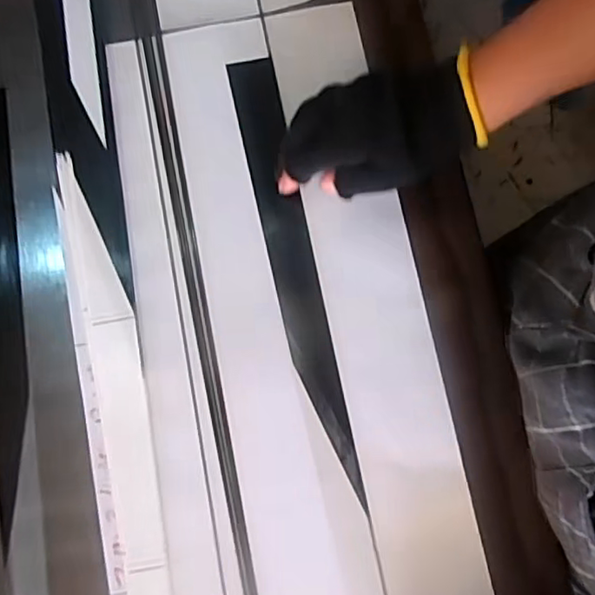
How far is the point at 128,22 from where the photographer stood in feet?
1.75

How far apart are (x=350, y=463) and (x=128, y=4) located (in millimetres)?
441

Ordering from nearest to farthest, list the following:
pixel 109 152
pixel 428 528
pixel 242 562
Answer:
1. pixel 428 528
2. pixel 242 562
3. pixel 109 152

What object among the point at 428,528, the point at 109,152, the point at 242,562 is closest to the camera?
the point at 428,528

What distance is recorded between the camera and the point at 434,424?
43.7 centimetres

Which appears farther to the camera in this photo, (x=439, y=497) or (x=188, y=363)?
(x=188, y=363)

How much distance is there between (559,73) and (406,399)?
0.807 feet

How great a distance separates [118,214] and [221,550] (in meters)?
0.28

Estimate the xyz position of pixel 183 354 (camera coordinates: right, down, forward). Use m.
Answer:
(-0.092, 0.048, 0.477)

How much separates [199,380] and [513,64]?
0.33 metres

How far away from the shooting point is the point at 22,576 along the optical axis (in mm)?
423

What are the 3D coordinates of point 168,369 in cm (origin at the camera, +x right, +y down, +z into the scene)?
(-10.3, 5.9, 46.9)

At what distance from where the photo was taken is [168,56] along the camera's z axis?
1.755ft

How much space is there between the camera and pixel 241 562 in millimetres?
449

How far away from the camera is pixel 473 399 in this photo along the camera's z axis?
0.45 meters

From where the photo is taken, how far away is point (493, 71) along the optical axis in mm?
399

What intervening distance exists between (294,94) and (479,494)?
1.196 feet

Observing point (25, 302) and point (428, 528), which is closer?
point (428, 528)

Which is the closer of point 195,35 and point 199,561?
point 199,561

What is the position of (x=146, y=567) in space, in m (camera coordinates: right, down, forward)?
(-0.109, 0.196, 0.419)

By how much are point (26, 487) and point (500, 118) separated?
43.6 centimetres

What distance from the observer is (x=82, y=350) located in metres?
0.46

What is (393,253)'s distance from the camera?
1.528 ft
